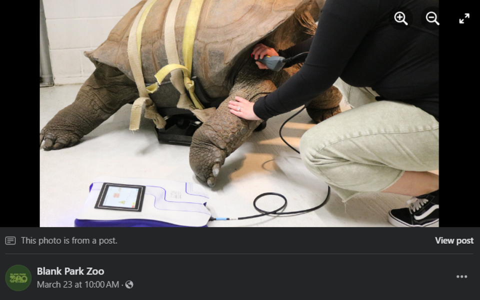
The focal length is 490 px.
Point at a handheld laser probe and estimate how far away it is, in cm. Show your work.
Location: (281, 61)
Opposite edges: (252, 57), (306, 57)
Size in pixels = 306 − 252 = 54 px
Real size ≈ 18.9 cm
Distance from the camera = focal length × real size ÷ size in pixels = 490 × 18.9 ÷ 54 = 171.5 cm
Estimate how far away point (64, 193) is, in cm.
166.7
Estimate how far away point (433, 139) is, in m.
1.34
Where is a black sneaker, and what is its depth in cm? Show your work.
Location: (417, 212)
Opposite edges: (390, 222), (438, 205)
Size in pixels = √((438 − 390)² + (222 − 205)²) = 51 px
Real size ≈ 15.4 cm
Distance from the camera = focal length × real size ÷ size in pixels = 490 × 15.4 ÷ 51 = 148.0 cm
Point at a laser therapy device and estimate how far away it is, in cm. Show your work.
Location: (144, 204)
Opposite edges: (85, 203), (206, 203)
Size in pixels = 206 − 85 = 121 px
Real size ≈ 36.8 cm
Distance from the camera = focal length × real size ÷ size in pixels = 490 × 36.8 ÷ 121 = 149.0 cm
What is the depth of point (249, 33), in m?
1.71
